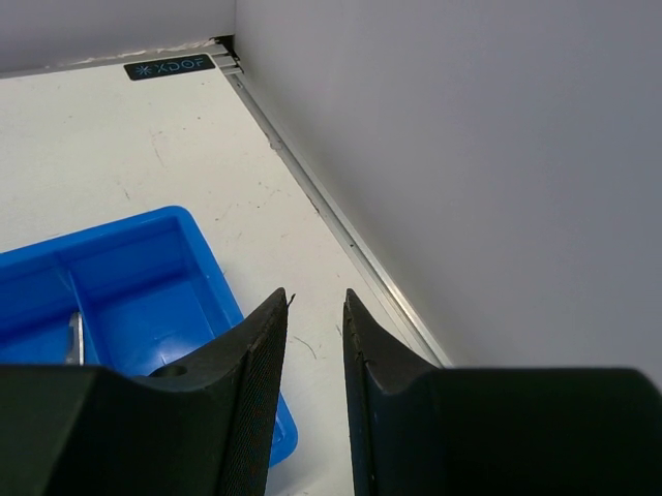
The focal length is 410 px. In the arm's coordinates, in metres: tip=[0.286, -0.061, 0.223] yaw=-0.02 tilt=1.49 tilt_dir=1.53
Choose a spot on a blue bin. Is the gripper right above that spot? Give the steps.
Blue bin: at (143, 279)
Spot straight below the gripper: (272, 420)
Error right in the image ≈ -0.120 m
Error up in the image ≈ 0.105 m
Image right, in the arm's axes = (cos(yaw), sin(yaw)) = (cos(-0.02), sin(-0.02)) = (1.000, -0.020)
Image up, in the arm's axes = (-sin(yaw), cos(yaw)) = (0.020, 1.000)
Move = error right × image right + error up × image up = -0.120 × (1.000, -0.020) + 0.105 × (0.020, 1.000) = (-0.118, 0.107) m
Target = tip + move = (0.286, -0.061) + (-0.118, 0.107) = (0.168, 0.046) m
Distance to move = √((-0.118)² + 0.107²) = 0.159 m
Lined up (within 0.02 m)? 0.159 ≥ 0.02, so no
